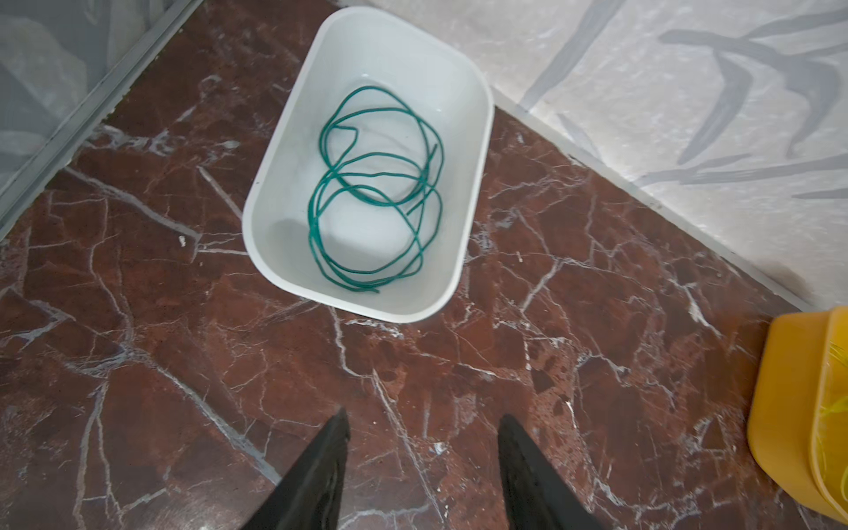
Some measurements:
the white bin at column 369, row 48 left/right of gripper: left
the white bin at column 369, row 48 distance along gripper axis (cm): 27.6
